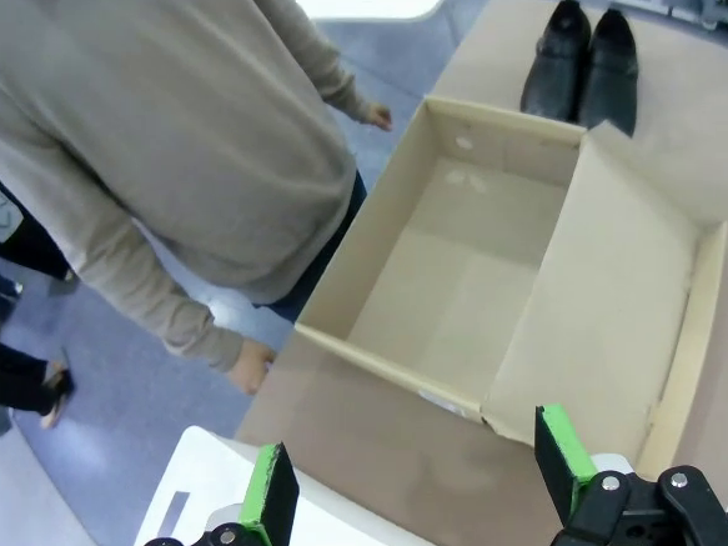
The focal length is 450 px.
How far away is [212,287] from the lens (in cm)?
194.8

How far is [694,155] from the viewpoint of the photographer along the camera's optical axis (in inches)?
20.33

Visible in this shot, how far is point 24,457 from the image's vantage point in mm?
1995

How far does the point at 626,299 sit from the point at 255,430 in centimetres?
48.3

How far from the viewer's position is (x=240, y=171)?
0.58 metres

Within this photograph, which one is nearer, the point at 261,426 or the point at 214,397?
the point at 261,426

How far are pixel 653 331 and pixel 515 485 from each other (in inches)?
9.14

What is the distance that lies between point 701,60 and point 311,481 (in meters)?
0.90

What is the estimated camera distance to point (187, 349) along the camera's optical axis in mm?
605

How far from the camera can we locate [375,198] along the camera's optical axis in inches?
21.06

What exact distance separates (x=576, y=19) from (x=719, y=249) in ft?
1.29

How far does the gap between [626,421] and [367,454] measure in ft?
0.98

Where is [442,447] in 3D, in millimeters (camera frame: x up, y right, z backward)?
(-199, 89, -487)

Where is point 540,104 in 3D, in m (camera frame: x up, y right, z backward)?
(0.242, 0.248, -0.583)

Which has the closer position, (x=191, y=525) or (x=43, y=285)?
(x=191, y=525)

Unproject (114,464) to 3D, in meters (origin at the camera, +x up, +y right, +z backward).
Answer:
(-0.884, -1.183, -1.779)

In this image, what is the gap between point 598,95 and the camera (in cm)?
53.8

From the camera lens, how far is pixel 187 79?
1.551 ft

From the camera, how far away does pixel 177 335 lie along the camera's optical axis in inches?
23.40

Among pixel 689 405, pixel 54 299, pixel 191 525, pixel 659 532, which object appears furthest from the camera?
pixel 54 299

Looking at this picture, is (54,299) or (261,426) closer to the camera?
(261,426)

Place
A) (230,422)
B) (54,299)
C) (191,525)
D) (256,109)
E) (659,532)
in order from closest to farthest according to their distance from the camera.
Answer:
(659,532), (191,525), (256,109), (230,422), (54,299)

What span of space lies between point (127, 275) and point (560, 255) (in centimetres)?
51.5
